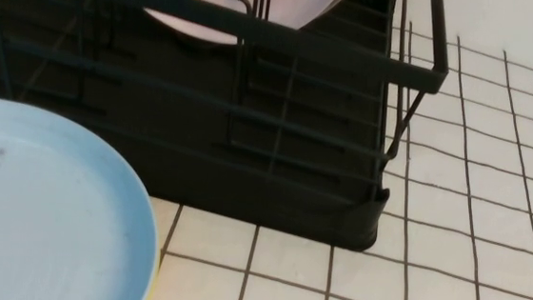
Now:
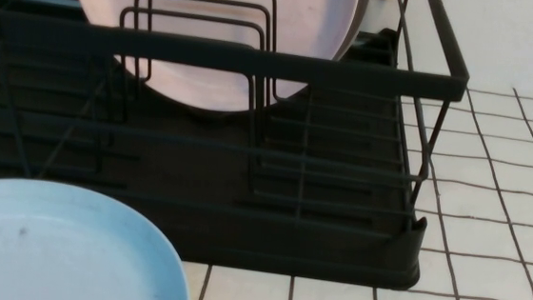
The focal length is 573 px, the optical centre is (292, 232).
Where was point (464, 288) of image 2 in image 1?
[414, 255]
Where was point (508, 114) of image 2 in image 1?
[493, 79]
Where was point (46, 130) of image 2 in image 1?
[29, 41]
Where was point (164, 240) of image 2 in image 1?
[138, 183]
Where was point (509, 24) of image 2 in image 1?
out of view
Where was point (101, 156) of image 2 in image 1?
[83, 78]
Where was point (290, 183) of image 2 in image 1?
[268, 131]
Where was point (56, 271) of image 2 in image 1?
[31, 197]
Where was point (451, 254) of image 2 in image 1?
[409, 221]
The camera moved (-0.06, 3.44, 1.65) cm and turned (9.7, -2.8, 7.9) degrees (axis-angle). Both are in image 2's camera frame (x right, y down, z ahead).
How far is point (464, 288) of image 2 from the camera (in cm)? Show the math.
In image 1: (414, 255)
Lens distortion: small
Without the rotation = (414, 255) rotated by (-9.7, 2.8, -7.9) degrees = (455, 335)
Shift in y = 335 − 288 = 47 px
Pixels from centre = 335 − 232 = 103 px
Depth = (focal length × move down − pixels from centre × move ahead) ÷ shift = (573 × 3.44 − 103 × 1.65) ÷ 47 = (1971.12 − 169.95) ÷ 47 = 1801.17 ÷ 47 = 38.3 cm
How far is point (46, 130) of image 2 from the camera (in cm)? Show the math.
In image 1: (29, 41)
Lens distortion: small
Without the rotation = (29, 41) rotated by (-9.7, 2.8, -7.9) degrees = (55, 180)
Shift in y = 180 − 130 = 50 px
Pixels from centre = 180 − 232 = -52 px
Depth = (focal length × move down − pixels from centre × move ahead) ÷ shift = (573 × 3.44 − (-52) × 1.65) ÷ 50 = (1971.12 − (-85.8)) ÷ 50 = 2056.92 ÷ 50 = 41.1 cm
